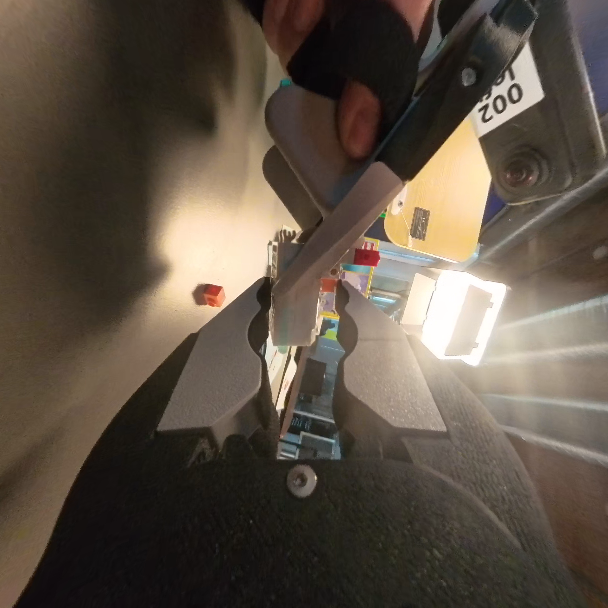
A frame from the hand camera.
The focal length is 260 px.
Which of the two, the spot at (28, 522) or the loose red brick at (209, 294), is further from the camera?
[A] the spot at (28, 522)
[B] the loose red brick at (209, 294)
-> [B]
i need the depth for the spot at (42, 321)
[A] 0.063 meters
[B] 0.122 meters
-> [A]
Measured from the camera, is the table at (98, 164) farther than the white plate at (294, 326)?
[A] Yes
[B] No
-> [B]
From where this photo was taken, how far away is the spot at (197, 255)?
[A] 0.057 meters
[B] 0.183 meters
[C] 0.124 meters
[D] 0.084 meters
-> [C]
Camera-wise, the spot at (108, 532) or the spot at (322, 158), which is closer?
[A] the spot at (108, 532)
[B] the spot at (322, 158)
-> [A]
